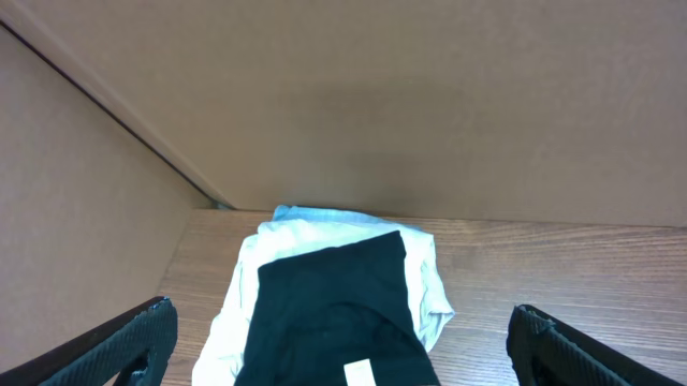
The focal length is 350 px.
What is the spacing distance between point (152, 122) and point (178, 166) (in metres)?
0.148

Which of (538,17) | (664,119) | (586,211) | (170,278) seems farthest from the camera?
(170,278)

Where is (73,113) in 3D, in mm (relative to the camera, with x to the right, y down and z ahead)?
(-344, -102, 437)

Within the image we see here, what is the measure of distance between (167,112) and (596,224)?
587 mm

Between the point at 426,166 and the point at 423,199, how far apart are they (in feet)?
0.283

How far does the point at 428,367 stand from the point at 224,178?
37.7 centimetres

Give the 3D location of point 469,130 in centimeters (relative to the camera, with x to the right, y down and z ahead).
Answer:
(12.5, -6.4, 34.9)

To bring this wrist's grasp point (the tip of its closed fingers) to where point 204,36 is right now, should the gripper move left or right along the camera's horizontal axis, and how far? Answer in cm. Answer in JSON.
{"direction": "left", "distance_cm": 11.6}

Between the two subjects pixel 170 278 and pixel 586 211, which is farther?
pixel 170 278

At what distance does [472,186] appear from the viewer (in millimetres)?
444

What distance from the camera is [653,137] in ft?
1.065

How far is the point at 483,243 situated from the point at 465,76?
11.97 inches

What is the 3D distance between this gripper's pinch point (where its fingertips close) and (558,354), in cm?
5.1

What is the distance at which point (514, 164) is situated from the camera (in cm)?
39.2

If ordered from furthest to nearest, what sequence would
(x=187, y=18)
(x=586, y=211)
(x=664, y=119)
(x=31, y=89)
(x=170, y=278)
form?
(x=170, y=278) → (x=586, y=211) → (x=31, y=89) → (x=664, y=119) → (x=187, y=18)

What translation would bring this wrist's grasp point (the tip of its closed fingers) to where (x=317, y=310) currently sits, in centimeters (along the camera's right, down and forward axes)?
(-2.9, 9.4, 28.7)

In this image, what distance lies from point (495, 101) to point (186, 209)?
21.87 inches

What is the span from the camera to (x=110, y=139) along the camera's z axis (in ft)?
1.597

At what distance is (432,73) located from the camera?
0.955 feet

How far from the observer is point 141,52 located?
31.5cm

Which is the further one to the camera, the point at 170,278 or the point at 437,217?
the point at 170,278

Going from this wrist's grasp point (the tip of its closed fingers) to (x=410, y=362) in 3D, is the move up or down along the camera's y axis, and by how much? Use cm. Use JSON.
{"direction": "down", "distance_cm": 13.6}

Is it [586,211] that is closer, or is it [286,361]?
[286,361]

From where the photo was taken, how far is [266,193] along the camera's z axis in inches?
21.74

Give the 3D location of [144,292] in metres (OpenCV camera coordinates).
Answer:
(-0.328, 0.162, 0.567)

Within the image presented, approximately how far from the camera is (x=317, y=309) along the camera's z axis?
1.253 feet

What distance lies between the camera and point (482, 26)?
24.8 cm
